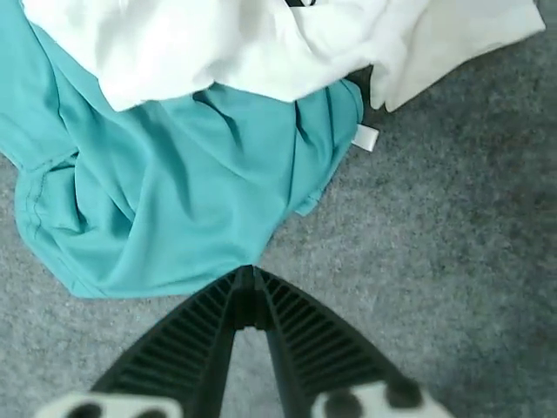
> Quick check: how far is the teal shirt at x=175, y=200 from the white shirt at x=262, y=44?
approximately 3.7 inches
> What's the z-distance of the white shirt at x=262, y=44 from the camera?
approximately 7.3 inches
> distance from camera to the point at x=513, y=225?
approximately 8.9 inches
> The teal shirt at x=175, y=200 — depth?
approximately 8.6 inches
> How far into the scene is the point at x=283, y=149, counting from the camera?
approximately 8.1 inches
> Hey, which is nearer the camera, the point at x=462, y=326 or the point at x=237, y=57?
the point at x=237, y=57
